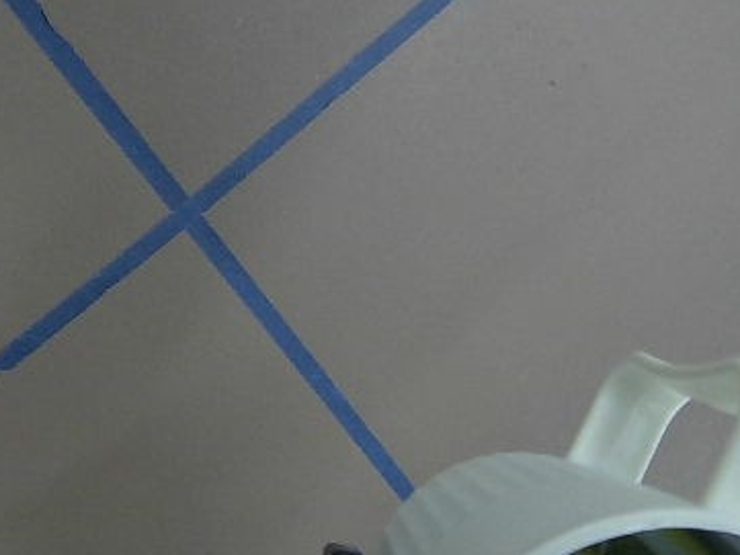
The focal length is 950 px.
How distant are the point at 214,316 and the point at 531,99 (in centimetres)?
19.3

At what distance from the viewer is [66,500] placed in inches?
16.67

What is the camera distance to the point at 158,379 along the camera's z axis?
428mm

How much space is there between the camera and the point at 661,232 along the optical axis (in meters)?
0.549

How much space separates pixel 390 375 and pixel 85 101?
0.676ft

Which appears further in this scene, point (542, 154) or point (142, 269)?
point (542, 154)

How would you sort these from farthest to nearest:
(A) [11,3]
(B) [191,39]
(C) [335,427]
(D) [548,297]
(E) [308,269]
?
(D) [548,297], (C) [335,427], (E) [308,269], (B) [191,39], (A) [11,3]

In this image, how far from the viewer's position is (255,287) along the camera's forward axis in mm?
438

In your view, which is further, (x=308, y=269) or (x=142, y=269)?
(x=308, y=269)

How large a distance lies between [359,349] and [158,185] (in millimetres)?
134

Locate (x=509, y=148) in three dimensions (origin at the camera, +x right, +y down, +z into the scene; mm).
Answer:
(70, -65, 483)

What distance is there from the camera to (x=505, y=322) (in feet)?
1.688

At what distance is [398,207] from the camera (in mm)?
462

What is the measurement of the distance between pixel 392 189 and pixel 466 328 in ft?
0.300

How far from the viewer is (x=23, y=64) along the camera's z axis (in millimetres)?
363

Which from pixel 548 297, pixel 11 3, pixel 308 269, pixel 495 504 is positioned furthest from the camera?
pixel 548 297

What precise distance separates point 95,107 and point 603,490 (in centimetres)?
25.7

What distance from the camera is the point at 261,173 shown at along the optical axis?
42.3cm

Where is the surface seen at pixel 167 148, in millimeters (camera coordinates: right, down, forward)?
(-86, -55, 400)

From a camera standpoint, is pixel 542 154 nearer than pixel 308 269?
No

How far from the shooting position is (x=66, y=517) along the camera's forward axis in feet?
1.397

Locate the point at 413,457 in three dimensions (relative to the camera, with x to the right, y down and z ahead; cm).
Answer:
(2.3, 9.6, 51.0)

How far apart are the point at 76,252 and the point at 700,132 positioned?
348mm
